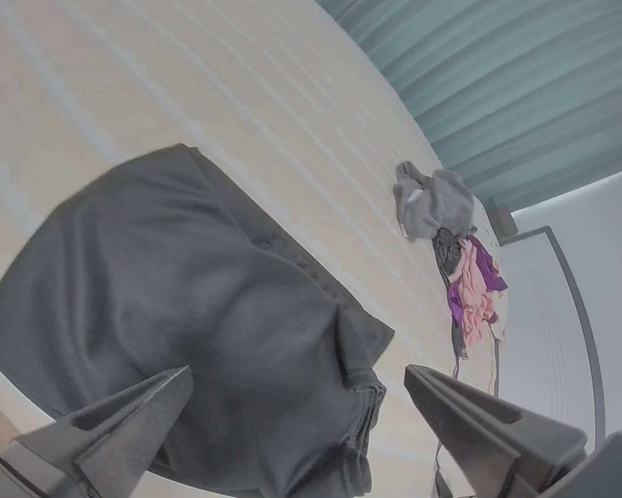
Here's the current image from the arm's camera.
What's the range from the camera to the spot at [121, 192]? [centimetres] 11.8 centimetres
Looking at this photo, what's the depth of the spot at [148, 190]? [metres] 0.131 metres
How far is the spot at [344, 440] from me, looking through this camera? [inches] 6.7 inches
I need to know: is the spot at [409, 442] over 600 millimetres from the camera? no
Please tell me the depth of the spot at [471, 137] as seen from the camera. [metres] 1.227 metres
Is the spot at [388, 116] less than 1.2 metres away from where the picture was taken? yes
